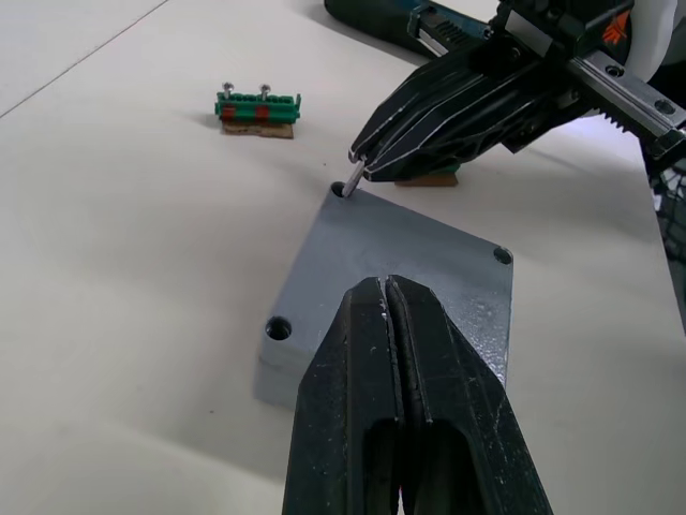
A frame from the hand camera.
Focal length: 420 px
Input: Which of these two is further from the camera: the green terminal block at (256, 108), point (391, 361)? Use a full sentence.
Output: Of the two, the green terminal block at (256, 108) and point (391, 361), the farther is the green terminal block at (256, 108).
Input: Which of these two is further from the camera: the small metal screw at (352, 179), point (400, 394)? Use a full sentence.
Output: Of the two, the small metal screw at (352, 179) and point (400, 394), the farther is the small metal screw at (352, 179).
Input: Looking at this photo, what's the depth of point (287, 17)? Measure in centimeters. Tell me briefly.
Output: Point (287, 17) is at a depth of 33.0 centimeters.
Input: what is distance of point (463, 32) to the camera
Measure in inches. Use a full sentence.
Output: From where the picture was taken, point (463, 32) is about 6.4 inches away.
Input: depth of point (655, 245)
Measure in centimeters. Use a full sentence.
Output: The estimated depth of point (655, 245) from the camera is 27.4 centimeters.
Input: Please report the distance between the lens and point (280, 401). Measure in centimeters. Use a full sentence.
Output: From the viewpoint of this photo, point (280, 401) is 15.0 centimeters away.
